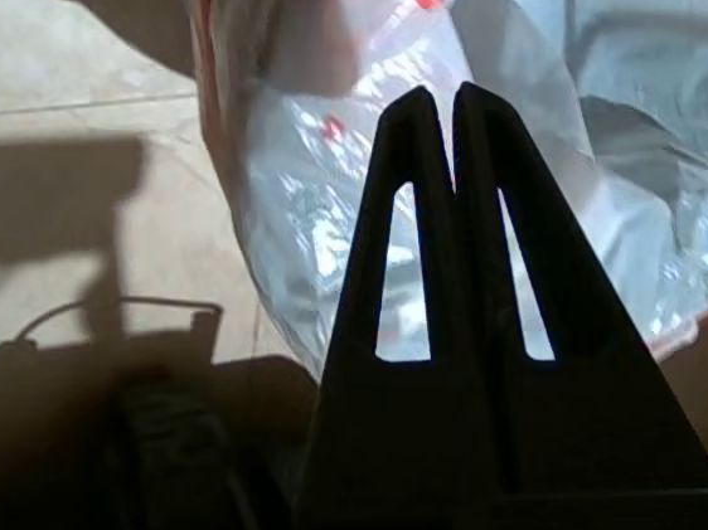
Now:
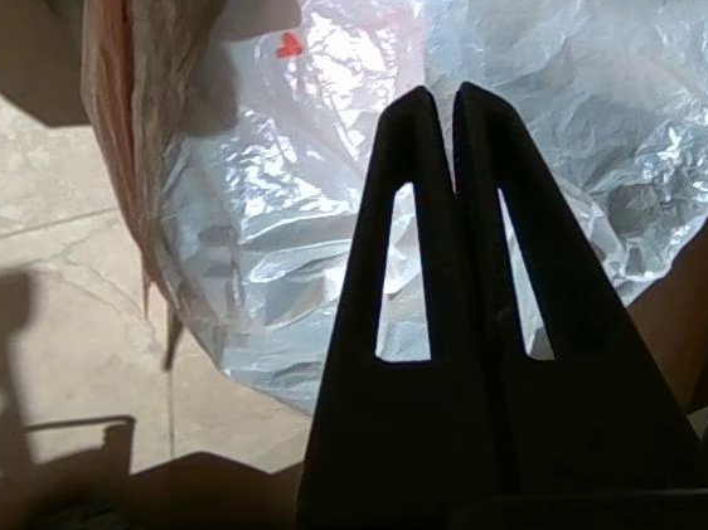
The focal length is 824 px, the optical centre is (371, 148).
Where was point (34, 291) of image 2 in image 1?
[145, 162]
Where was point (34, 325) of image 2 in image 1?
[141, 196]
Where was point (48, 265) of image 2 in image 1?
[162, 138]
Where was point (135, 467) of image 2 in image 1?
[217, 358]
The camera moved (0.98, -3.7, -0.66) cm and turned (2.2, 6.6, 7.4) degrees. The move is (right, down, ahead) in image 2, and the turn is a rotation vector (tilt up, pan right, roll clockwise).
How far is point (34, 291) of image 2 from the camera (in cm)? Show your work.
In image 1: (145, 162)
Lens distortion: small
Without the rotation = (145, 162) rotated by (-2.2, -6.6, -7.4) degrees = (45, 231)
Disparity in y = 231 - 291 = -60 px
Pixels from centre = 231 - 148 = 83 px
Depth = (focal length * move down - pixels from centre * move ahead) / disparity = (824 * (-3.7) - 83 * (-0.66)) / (-60) = (-3048.8 - (-54.78)) / (-60) = -2994.02 / (-60) = 49.9 cm
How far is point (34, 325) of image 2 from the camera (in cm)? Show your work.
In image 1: (141, 196)
Lens distortion: small
Without the rotation = (141, 196) rotated by (-2.2, -6.6, -7.4) degrees = (45, 267)
Disparity in y = 267 - 325 = -58 px
Pixels from centre = 267 - 148 = 119 px
Depth = (focal length * move down - pixels from centre * move ahead) / disparity = (824 * (-3.7) - 119 * (-0.66)) / (-58) = (-3048.8 - (-78.54)) / (-58) = -2970.26 / (-58) = 51.2 cm
